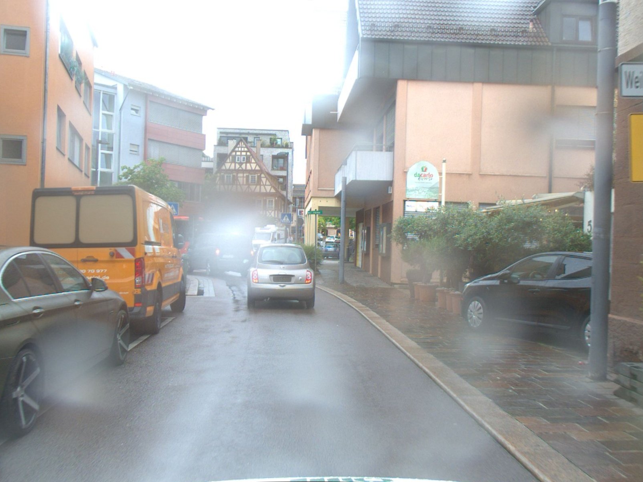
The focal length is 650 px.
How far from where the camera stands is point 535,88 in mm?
23872

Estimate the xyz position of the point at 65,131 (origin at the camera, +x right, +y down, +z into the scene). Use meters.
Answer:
(-8.96, -3.65, 22.52)

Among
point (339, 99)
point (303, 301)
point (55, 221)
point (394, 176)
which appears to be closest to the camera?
point (55, 221)

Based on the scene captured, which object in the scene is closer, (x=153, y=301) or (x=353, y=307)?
(x=153, y=301)

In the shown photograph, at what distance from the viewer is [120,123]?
168ft

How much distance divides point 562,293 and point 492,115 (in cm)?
1860

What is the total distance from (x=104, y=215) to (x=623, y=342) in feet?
23.6

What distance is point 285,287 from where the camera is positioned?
1508 cm

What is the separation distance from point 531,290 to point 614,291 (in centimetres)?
110

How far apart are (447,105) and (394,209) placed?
4104mm

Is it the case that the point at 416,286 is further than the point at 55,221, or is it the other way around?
the point at 416,286

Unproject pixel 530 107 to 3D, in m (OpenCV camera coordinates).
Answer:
(7.66, -4.69, 23.92)

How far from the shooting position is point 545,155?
23.6m

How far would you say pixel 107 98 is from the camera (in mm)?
52683

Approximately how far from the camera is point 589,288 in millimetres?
6085

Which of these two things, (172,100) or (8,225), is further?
(172,100)

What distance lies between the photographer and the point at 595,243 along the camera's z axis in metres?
6.07

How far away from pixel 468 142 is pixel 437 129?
3.98ft

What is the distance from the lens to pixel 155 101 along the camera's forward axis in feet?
175

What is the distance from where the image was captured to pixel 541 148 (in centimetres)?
2359

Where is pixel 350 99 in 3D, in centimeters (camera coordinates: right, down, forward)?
(123, -566, 2729)

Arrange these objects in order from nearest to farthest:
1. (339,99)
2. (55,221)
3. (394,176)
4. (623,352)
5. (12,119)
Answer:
(623,352) < (55,221) < (12,119) < (394,176) < (339,99)

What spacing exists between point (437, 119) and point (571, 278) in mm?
18044
